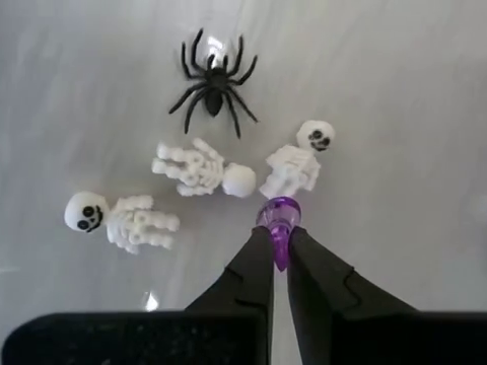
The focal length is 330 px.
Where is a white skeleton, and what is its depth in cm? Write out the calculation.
Position in the image: (201, 172)
Endpoints: (152, 166), (250, 168)
Span in pixels = sqrt((250 - 152)**2 + (168 - 166)**2) = 98 px
Actual span ~ 3.4 cm
Distance from the camera = focal length * actual span / span in pixels = 330 * 3.4 / 98 = 11.4 cm
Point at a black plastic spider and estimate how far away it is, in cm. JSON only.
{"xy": [214, 89], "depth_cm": 11.2}
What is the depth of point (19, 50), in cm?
9.3
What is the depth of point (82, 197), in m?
0.105
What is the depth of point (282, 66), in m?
0.120
